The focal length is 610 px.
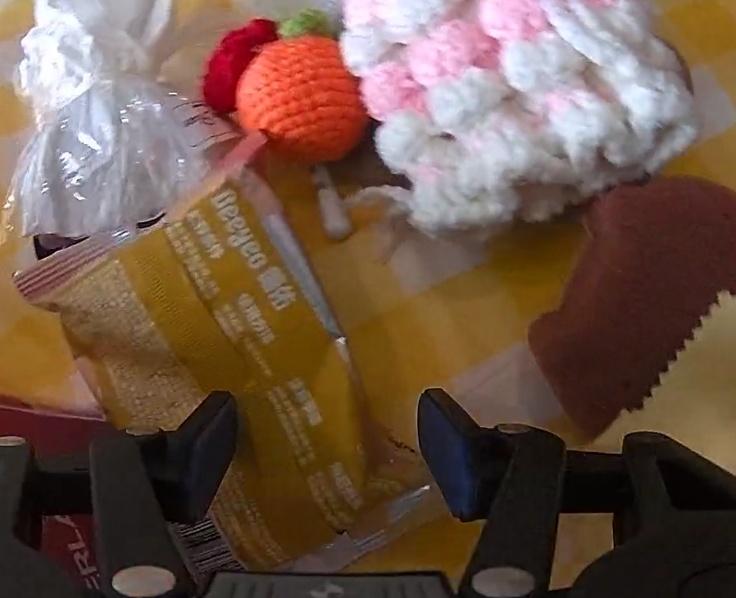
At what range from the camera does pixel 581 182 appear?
14.4 cm

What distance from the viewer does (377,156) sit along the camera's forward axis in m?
0.199

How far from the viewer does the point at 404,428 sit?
186 mm

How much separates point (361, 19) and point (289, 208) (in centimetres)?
7.1

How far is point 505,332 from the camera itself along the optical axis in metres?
0.191

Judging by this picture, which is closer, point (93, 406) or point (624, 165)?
point (624, 165)

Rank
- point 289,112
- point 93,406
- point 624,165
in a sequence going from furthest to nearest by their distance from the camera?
point 93,406, point 289,112, point 624,165

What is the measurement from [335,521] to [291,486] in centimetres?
1.7

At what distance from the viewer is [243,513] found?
15.8 cm

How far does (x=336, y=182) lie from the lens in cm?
20.1

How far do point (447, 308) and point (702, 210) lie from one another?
0.085 m

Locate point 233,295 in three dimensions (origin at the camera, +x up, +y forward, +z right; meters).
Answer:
(0.001, 0.151, -0.033)

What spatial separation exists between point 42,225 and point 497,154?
5.27 inches

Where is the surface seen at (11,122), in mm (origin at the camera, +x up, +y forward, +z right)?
(74, 223, -152)

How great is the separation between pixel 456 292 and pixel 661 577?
0.139m

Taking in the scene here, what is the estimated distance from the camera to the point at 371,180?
7.87 inches

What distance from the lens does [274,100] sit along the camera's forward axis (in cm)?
16.4

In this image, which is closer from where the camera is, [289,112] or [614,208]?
[614,208]

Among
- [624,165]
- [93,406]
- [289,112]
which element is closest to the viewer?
[624,165]

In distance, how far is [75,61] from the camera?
174 mm

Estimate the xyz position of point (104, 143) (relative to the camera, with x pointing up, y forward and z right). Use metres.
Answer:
(0.047, 0.171, -0.080)

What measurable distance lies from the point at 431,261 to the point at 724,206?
94 mm
